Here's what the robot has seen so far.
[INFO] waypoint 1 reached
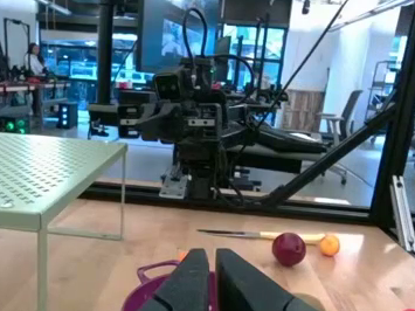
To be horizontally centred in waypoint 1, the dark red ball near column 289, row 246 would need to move left.
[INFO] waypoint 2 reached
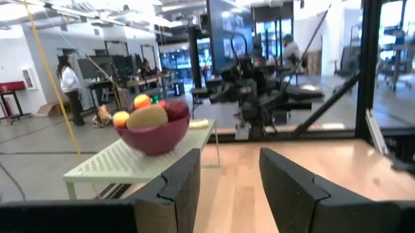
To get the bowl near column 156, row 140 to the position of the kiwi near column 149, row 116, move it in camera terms 10 millimetres left, 40 millimetres up and 7 millimetres back.
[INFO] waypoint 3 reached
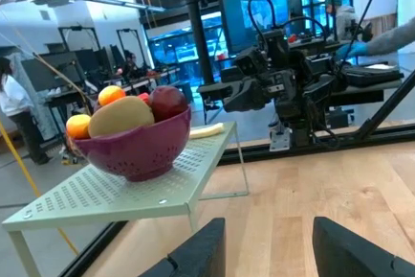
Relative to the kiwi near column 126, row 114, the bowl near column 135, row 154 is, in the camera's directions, 6 millimetres right, 42 millimetres down and 10 millimetres forward.
